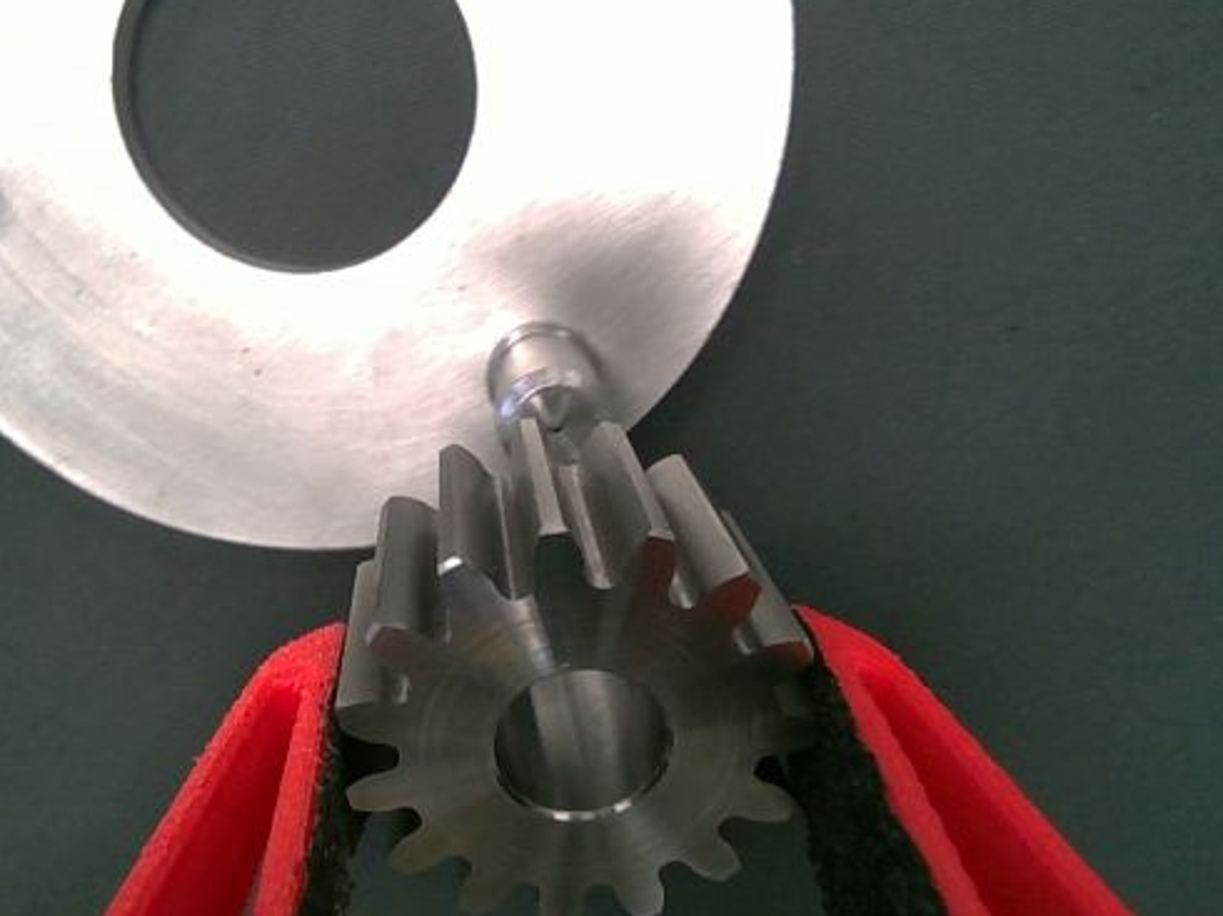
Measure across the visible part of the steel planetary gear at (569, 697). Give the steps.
True size ≈ 4.6 cm
Edges: (397, 500), (724, 874)
Size in the image = √((724 - 397)² + (874 - 500)²) = 497 px
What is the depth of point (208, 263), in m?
0.136
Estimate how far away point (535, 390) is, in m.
0.121
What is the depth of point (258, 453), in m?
0.143
